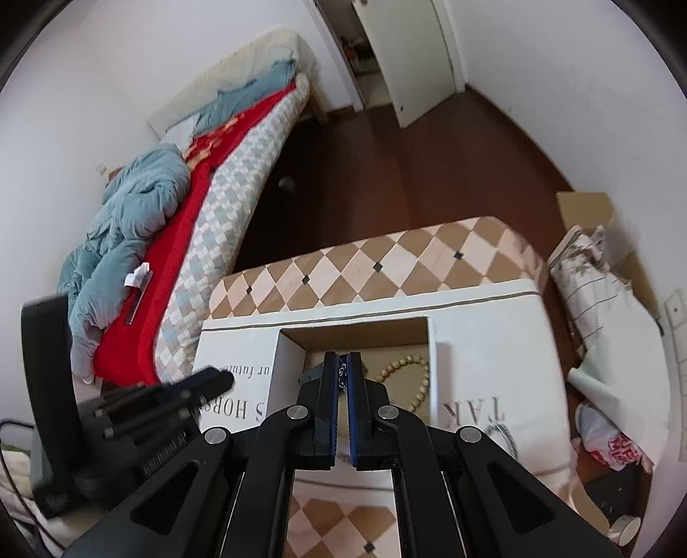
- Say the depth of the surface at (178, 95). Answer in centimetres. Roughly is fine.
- 148 centimetres.
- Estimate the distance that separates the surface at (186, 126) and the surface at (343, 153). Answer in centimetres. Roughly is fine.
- 141 centimetres.
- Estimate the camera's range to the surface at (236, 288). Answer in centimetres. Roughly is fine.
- 50 centimetres.
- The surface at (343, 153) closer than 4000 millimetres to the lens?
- Yes.
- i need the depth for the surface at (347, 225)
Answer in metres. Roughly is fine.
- 1.14 metres.
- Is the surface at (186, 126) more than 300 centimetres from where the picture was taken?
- No.
